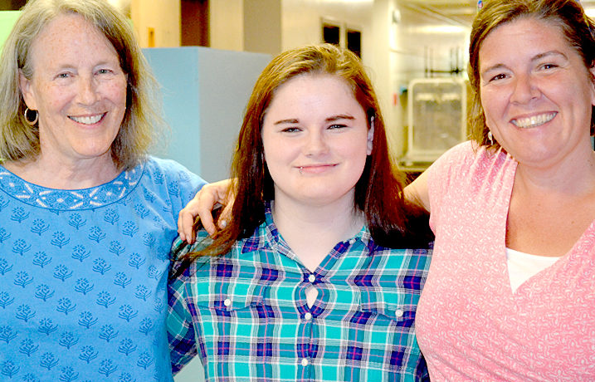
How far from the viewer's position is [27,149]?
1843mm

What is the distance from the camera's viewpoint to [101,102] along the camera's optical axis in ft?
5.97

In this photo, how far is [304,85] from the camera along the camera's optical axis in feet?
5.46

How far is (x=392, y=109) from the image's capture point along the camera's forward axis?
11.9m

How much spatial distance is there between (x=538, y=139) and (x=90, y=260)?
43.4 inches

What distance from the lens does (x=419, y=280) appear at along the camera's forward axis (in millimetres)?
1739

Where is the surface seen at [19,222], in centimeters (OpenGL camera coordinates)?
(-68, -8, -174)

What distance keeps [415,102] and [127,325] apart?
9.75m

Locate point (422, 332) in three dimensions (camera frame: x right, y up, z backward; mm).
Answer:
(291, -328, -1631)

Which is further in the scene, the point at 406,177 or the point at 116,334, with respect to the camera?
the point at 406,177

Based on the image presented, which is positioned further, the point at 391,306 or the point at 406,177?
the point at 406,177

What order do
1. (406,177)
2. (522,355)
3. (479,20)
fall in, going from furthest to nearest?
(406,177) → (479,20) → (522,355)

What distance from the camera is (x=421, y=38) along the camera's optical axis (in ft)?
44.8

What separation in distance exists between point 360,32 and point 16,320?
376 inches

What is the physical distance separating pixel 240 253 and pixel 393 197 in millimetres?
419

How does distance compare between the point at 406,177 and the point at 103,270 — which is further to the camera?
the point at 406,177

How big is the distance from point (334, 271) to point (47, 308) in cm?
69

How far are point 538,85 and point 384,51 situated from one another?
33.0ft

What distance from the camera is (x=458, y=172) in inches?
71.1

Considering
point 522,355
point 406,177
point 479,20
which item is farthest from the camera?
point 406,177

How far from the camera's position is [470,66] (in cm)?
178

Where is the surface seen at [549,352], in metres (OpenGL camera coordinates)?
(0.51, -0.33, -1.41)

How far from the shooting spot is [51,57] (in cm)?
177
